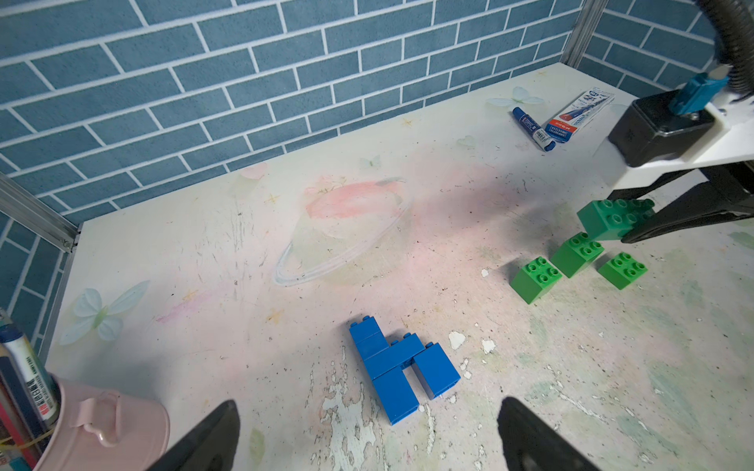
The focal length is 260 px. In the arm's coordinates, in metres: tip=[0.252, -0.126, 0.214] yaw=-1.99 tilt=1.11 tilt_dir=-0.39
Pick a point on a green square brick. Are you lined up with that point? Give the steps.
Green square brick: pixel (538, 277)
Where the gripper would land, going straight down: (381, 441)
Offset right in the image: about 0.184 m
Offset up in the image: about 0.142 m
Image right, in the arm's axes = (cos(yaw), sin(yaw)) = (cos(-1.99), sin(-1.99)) = (-0.407, -0.913)
Image up, in the arm's axes = (-sin(yaw), cos(yaw)) = (0.913, -0.407)
Move = offset right * image right + offset up * image up = 0.184 * (-0.407, -0.913) + 0.142 * (0.913, -0.407) = (0.055, -0.226) m
New position = tip + move = (0.252, -0.126) + (0.055, -0.226) = (0.307, -0.352) m
Length of the move = sqrt(0.055^2 + (-0.226)^2) = 0.233 m
Lined up (within 0.02 m)? 0.233 >= 0.02, so no
